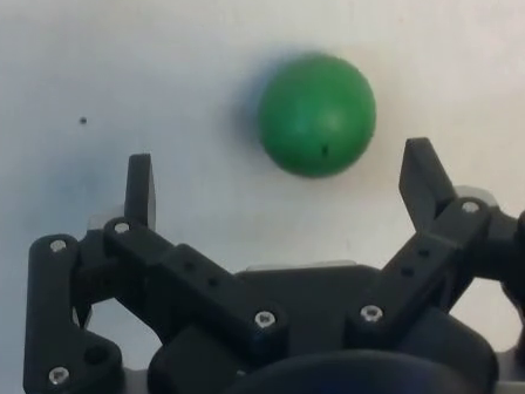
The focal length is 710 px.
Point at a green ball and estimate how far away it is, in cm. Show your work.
Pixel: (315, 111)
Edge pixels: (316, 55), (316, 175)
Apparent size = 175 − 55 = 120 px
Physical size ≈ 4.1 cm
Distance from the camera = focal length × physical size / apparent size = 710 × 4.1 / 120 = 24.3 cm
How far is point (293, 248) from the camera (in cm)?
32.9
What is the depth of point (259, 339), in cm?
13.3
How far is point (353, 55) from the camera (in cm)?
27.1
